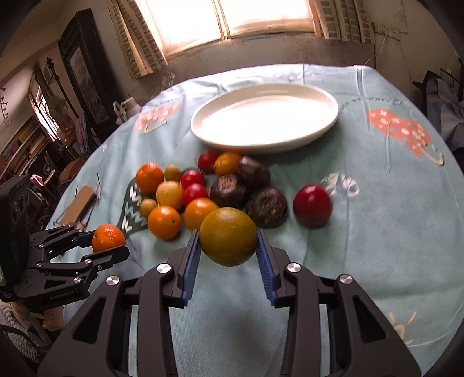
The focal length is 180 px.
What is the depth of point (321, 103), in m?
0.264
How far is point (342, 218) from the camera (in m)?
0.145
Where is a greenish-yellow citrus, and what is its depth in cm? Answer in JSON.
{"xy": [228, 236], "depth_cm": 10.3}
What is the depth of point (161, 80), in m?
1.104
